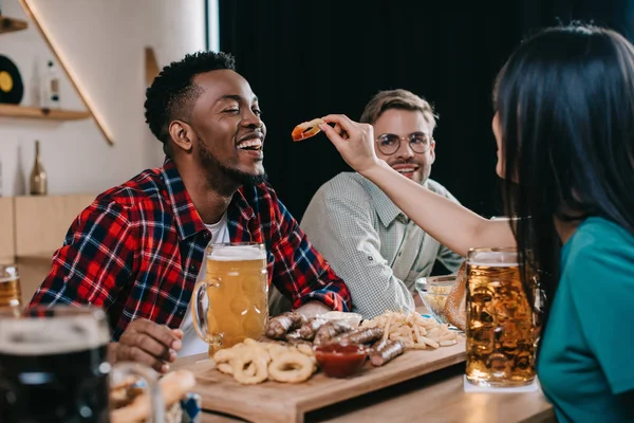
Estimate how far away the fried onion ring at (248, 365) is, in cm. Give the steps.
Edge pixels: (231, 364), (268, 364)
Physical span ≈ 6.5 cm
Apparent span = 268 - 231 = 37 px
Focal length ≈ 690 px
Distance = focal length · physical span / apparent span = 690 · 6.5 / 37 = 121.2 cm
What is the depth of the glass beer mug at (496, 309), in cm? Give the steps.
Edge pixels: (502, 249), (501, 387)
Physical span ≈ 24.7 cm
Apparent span = √((502 - 501)² + (387 - 249)²) = 138 px
Distance = focal length · physical span / apparent span = 690 · 24.7 / 138 = 123.5 cm
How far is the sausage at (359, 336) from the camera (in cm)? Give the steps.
Edge pixels: (332, 339), (382, 336)
Physical span ≈ 10.0 cm
Apparent span = √((382 - 332)² + (339 - 336)²) = 50 px
Distance = focal length · physical span / apparent span = 690 · 10.0 / 50 = 138.0 cm
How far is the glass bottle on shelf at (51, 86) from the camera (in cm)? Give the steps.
Edge pixels: (52, 60), (52, 107)
Physical span ≈ 30.4 cm
Apparent span = 107 - 60 = 47 px
Distance = focal length · physical span / apparent span = 690 · 30.4 / 47 = 446.3 cm
